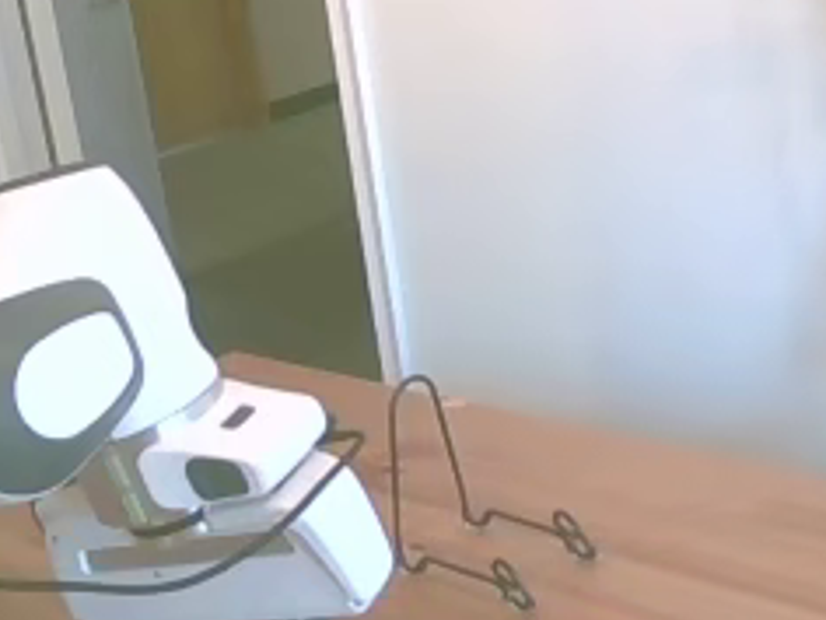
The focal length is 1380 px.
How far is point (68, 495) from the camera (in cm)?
75.7
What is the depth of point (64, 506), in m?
0.757
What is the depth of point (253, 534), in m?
0.695
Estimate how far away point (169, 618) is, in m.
0.740
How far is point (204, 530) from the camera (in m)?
0.708
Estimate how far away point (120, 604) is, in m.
0.751
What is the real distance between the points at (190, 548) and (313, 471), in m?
0.088
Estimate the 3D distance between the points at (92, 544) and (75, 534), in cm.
1.1
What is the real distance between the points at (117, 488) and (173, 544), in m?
0.059
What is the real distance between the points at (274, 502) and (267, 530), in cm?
3.1
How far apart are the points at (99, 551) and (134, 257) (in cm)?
18.2
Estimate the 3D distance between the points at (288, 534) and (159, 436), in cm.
8.1
